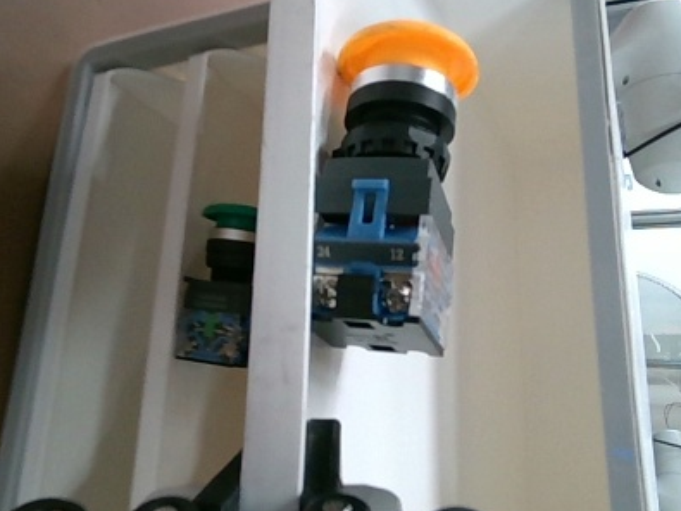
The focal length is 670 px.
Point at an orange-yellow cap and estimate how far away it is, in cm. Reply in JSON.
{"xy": [392, 42], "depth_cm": 19.8}
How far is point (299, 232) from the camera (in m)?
0.14
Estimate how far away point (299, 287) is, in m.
0.14
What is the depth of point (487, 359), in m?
0.27
